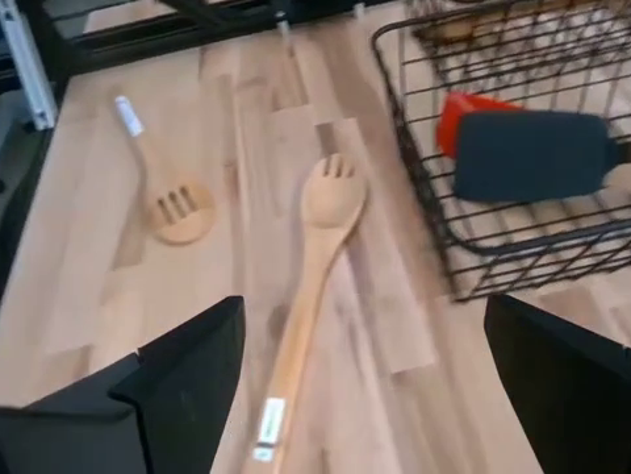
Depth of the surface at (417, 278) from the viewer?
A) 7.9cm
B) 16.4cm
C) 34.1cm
C
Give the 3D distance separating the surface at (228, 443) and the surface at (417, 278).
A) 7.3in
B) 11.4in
A
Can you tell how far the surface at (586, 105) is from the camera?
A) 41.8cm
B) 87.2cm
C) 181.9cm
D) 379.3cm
A
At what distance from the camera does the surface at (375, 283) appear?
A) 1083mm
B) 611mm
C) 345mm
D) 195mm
C
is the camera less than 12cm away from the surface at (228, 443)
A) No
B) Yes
A
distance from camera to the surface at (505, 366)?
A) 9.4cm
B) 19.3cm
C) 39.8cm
A
